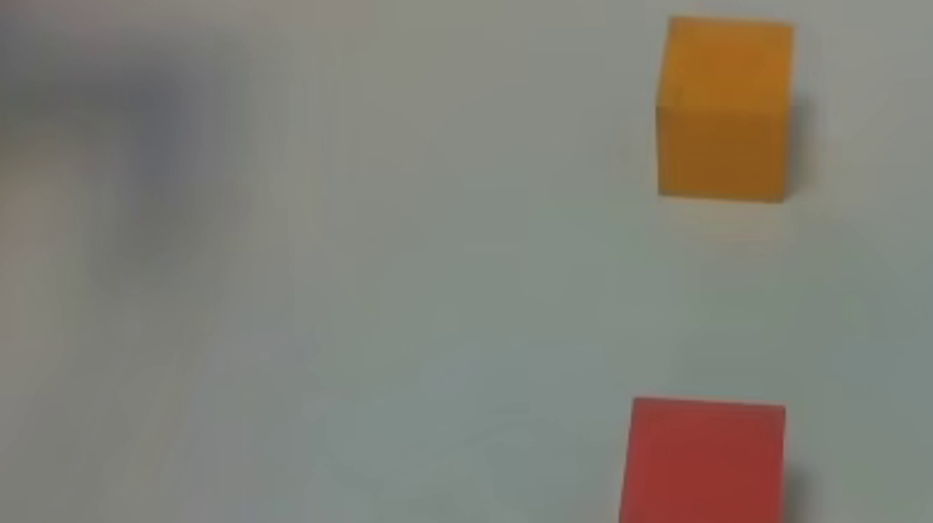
To centre the orange cube @ x=725, y=106 in view, should the wrist camera pan right or left?
Options: right | left
right
If a marble started at the orange cube @ x=725, y=106 and rolled straight toward the right edge of the photo, would it cross the photo's centre line?
Options: no | yes
no
